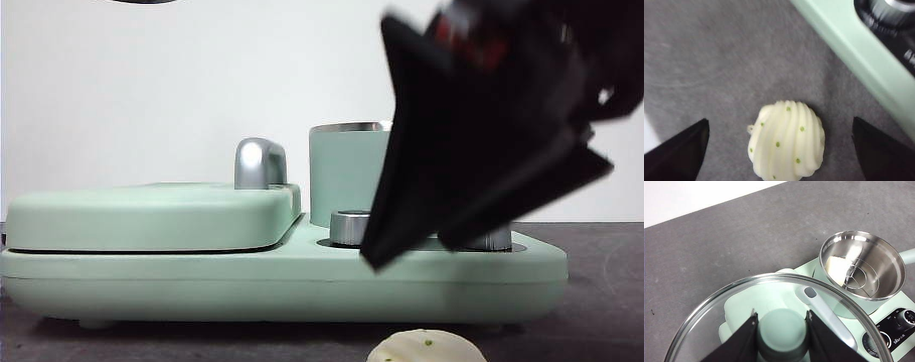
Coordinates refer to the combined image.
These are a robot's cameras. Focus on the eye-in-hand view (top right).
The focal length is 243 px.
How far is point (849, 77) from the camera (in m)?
0.201
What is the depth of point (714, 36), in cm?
21.9
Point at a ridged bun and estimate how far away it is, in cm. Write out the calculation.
Position in the image: (787, 142)
Opposite edges: (748, 144), (824, 142)
Size in the image = √((824 − 748)² + (144 − 142)²) = 76 px
Physical size ≈ 5.3 cm
Depth = focal length × physical size / size in the image = 243 × 5.3 / 76 = 16.9 cm
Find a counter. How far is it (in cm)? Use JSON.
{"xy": [684, 35], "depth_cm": 22.1}
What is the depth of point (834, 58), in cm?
20.7
